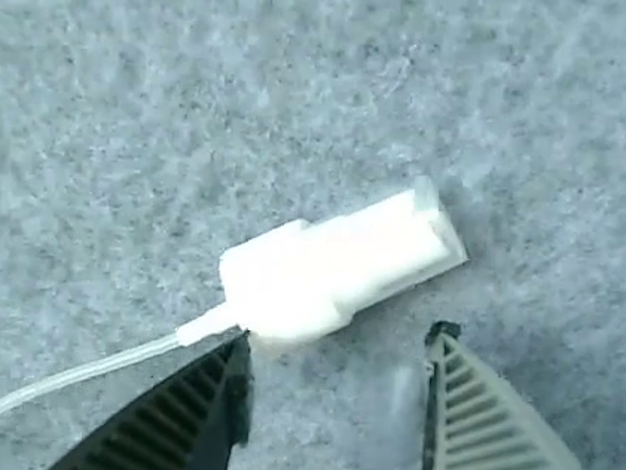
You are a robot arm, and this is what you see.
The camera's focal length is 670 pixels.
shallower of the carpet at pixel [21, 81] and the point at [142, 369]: the carpet at pixel [21, 81]
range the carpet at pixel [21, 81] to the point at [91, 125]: 1.5 cm
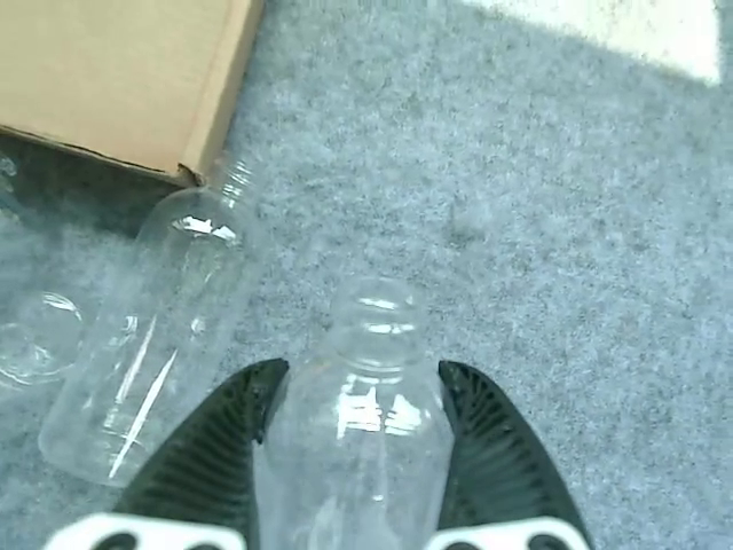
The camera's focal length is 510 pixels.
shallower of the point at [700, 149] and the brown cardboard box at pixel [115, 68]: the brown cardboard box at pixel [115, 68]
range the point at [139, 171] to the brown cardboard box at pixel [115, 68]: 5.2 cm
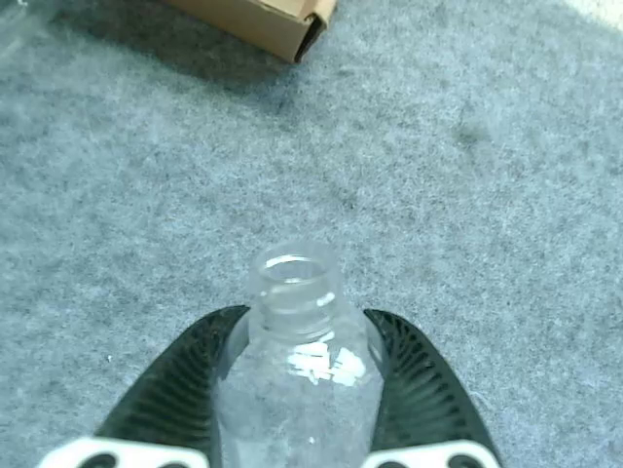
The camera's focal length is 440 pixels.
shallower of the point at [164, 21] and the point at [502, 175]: the point at [164, 21]
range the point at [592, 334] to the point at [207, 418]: 20.5 cm
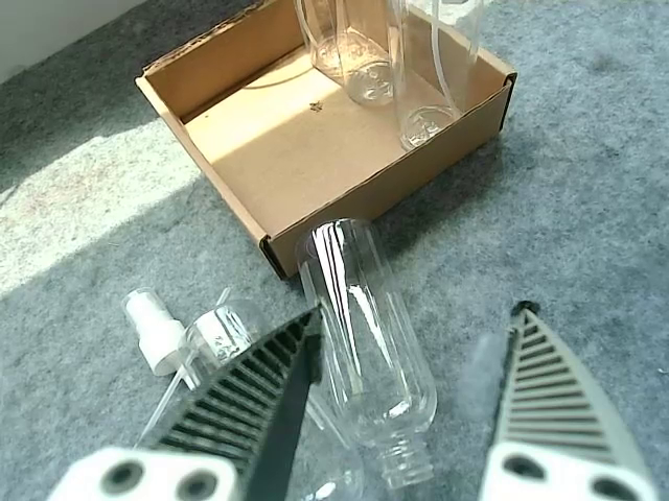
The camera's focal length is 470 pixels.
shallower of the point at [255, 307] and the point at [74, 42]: the point at [255, 307]
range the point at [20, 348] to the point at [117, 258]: 6.7 cm
